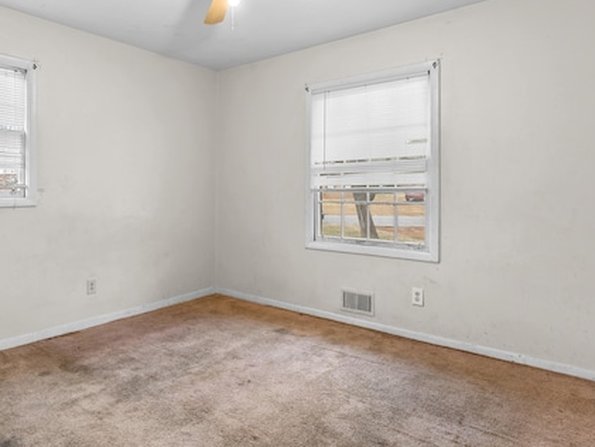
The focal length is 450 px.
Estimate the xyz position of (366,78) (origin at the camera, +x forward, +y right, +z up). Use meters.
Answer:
(3.78, 0.56, 1.21)

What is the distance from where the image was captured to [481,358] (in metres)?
3.35

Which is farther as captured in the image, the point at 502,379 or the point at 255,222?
the point at 255,222

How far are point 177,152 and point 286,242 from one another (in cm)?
140

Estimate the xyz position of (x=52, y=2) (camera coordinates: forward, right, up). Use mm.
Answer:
(2843, -1696, 1537)

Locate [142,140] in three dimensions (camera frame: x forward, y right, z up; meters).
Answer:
(3.99, -1.44, 0.77)

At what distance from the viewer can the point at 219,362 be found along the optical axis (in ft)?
10.0

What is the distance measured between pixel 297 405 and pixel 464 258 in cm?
168

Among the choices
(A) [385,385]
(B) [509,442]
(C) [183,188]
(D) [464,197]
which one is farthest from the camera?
(C) [183,188]

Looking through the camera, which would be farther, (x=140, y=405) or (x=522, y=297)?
(x=522, y=297)

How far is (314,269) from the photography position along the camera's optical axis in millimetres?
4189

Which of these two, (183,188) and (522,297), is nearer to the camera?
(522,297)

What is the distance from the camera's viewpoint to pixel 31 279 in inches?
127

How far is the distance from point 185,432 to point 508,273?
234 cm

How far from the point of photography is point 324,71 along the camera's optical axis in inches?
158

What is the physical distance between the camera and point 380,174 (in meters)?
3.83

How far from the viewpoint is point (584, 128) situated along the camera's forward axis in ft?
9.83

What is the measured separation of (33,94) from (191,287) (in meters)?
2.38

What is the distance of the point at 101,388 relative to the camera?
8.46ft

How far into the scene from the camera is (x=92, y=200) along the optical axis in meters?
3.59

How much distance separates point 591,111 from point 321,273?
2269 mm

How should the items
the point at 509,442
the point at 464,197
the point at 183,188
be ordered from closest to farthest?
the point at 509,442
the point at 464,197
the point at 183,188

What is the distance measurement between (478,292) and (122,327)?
2.75 metres
